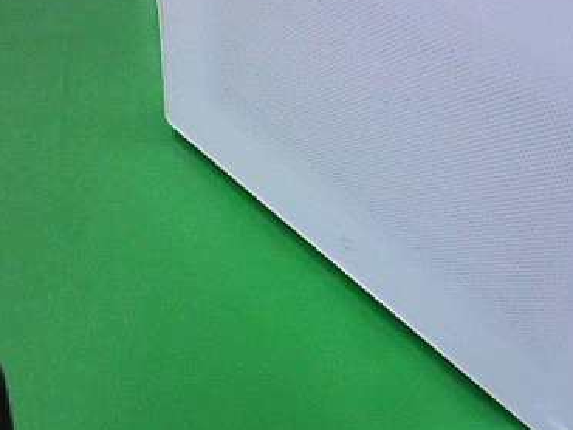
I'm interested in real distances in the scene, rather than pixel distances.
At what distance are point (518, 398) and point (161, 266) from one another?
0.709 feet

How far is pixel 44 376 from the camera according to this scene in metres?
0.411

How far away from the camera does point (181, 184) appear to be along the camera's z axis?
0.507 m

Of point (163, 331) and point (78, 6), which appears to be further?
point (78, 6)

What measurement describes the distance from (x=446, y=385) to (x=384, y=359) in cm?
3.6

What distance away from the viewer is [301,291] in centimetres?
45.2

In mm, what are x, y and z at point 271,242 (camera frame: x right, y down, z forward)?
(-9, 17, 476)

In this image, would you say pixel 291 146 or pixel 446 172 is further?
pixel 291 146

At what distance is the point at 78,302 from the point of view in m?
0.443

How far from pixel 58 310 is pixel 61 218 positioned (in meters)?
0.069

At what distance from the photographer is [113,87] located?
22.43 inches

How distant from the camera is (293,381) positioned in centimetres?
41.2

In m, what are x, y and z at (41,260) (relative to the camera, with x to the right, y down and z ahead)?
(-0.145, 0.027, 0.462)

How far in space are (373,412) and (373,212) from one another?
10.6 centimetres

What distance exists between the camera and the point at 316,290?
1.487ft

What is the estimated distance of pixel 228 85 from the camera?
436 mm

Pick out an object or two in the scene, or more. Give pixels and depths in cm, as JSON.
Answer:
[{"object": "microwave door", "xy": [443, 141], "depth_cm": 32.4}]
